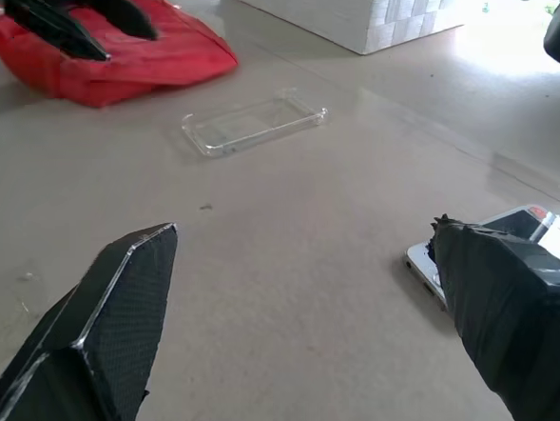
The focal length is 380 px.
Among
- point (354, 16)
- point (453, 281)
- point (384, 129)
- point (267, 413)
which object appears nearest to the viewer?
point (453, 281)

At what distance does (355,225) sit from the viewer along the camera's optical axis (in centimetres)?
24.1

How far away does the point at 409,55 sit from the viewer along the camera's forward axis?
47.0cm

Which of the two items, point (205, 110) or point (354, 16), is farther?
point (354, 16)

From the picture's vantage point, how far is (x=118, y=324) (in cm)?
6.6

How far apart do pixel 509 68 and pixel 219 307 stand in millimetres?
466

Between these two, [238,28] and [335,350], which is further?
[238,28]

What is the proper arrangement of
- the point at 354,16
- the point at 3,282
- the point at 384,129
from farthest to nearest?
the point at 354,16 > the point at 384,129 > the point at 3,282

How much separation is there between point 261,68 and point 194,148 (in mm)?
170

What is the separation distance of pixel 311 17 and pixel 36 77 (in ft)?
1.087

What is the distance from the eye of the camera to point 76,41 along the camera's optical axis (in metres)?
0.276

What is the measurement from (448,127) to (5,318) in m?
0.359

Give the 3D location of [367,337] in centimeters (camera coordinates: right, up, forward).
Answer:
(4.2, -6.2, 18.4)

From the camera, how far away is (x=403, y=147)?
31.6 cm

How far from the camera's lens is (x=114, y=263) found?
0.232 feet

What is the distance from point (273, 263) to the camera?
8.55 inches

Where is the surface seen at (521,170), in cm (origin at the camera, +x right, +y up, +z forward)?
(19.1, 3.1, 30.1)

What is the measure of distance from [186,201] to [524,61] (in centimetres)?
47.2

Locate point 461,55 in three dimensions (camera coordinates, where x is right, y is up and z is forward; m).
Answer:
(0.232, 0.198, 0.481)

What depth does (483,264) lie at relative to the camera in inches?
3.12

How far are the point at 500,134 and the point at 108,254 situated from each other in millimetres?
364

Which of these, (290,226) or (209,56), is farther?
(209,56)

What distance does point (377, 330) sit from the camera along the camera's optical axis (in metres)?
0.187
